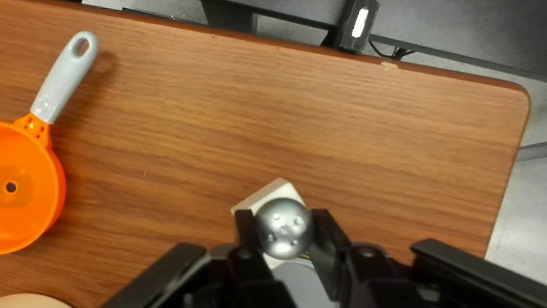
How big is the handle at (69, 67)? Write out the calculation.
Real span ≈ 6.4 cm
Endpoints: (38, 117), (92, 33)
Span in pixels = √((92 − 38)² + (117 − 33)²) = 100 px
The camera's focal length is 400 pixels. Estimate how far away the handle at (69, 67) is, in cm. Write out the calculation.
Depth = focal length × real span ÷ span in pixels = 400 × 6.4 ÷ 100 = 25.6 cm
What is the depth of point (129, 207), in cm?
29.0
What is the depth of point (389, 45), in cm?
33.0
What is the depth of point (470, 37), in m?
0.294
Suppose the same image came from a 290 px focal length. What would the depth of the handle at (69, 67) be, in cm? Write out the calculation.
Depth = focal length × real span ÷ span in pixels = 290 × 6.4 ÷ 100 = 18.6 cm
